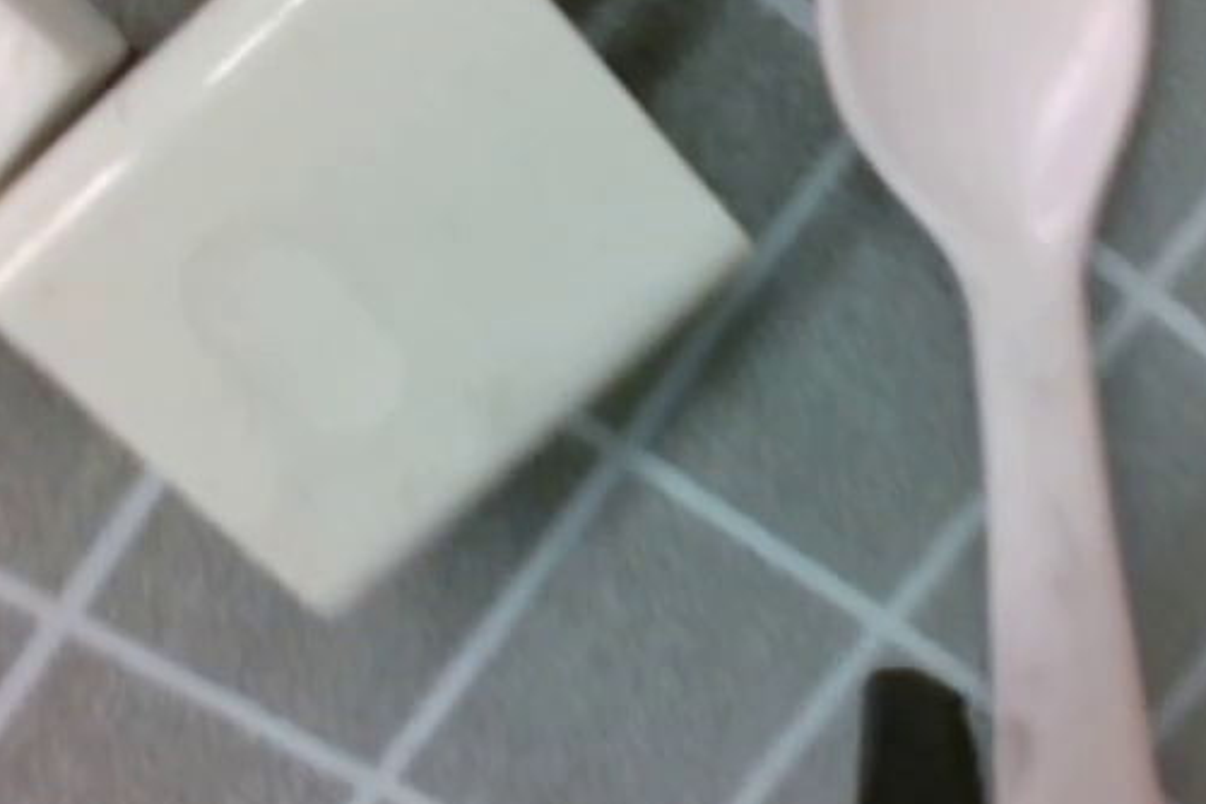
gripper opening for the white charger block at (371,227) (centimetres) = 5
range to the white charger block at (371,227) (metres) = 0.12
